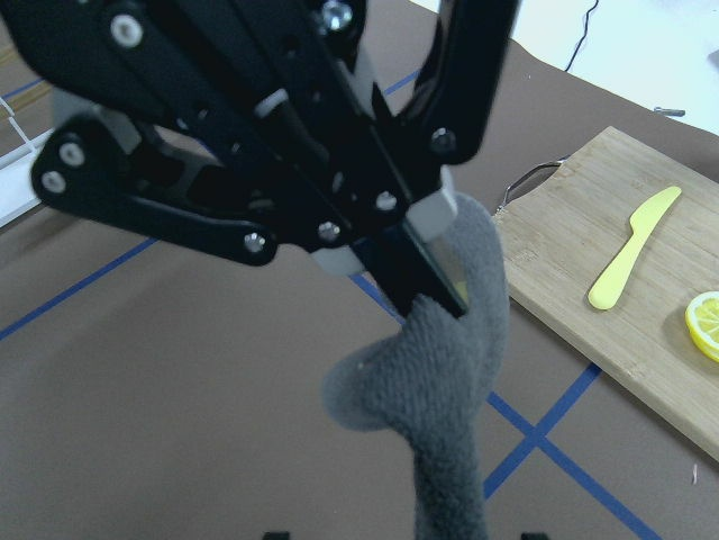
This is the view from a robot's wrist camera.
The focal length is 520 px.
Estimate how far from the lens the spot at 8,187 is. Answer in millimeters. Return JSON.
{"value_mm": 621}
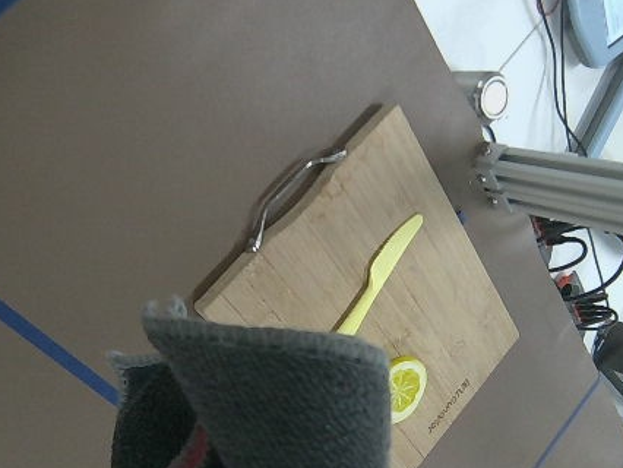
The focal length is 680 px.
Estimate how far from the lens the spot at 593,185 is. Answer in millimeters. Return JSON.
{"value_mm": 569}
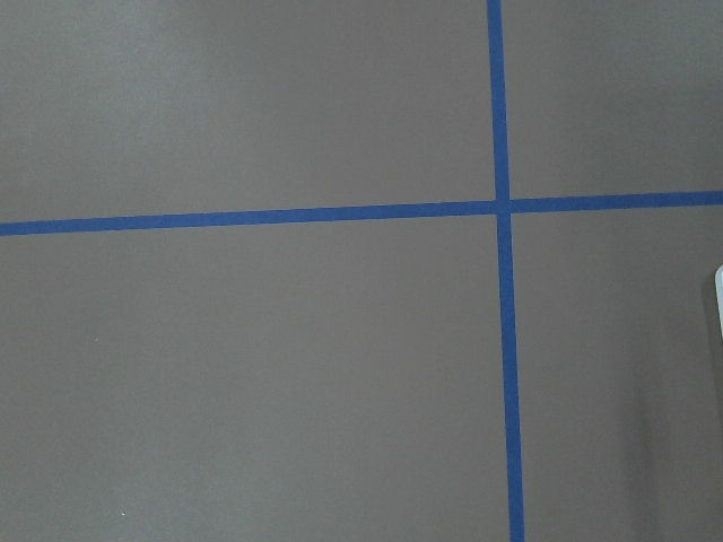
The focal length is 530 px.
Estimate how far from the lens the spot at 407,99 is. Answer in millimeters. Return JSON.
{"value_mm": 385}
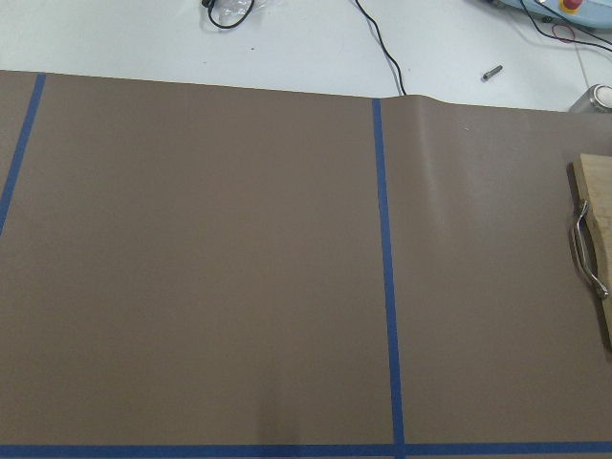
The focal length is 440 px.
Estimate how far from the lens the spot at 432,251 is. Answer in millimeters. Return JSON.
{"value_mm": 490}
